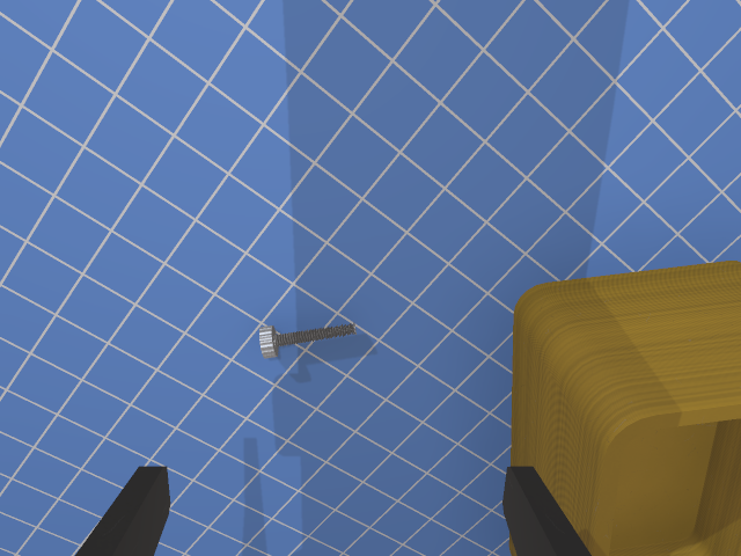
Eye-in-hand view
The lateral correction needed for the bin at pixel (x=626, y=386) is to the right.
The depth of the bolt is 8 inches.
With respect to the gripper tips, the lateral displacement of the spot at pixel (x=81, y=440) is 4 inches left.
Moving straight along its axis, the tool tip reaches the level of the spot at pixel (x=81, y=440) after 4 inches.
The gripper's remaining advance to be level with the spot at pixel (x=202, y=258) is 4 inches.
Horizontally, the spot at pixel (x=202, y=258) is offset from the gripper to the left.
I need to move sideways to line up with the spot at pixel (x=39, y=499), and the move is 5 inches left.
